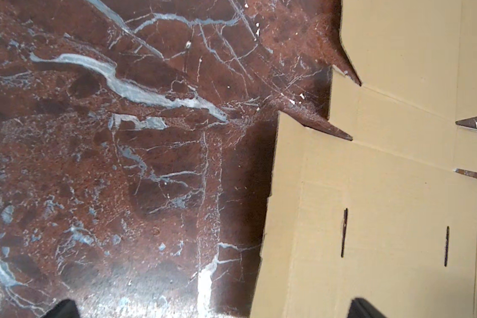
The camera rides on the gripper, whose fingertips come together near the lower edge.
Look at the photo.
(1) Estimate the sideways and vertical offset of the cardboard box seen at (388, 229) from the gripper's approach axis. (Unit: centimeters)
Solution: It's 16.2 cm right and 9.1 cm down in the gripper's frame.
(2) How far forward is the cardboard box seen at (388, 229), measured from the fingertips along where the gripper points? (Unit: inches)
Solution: 5.6 in in the pointing direction.
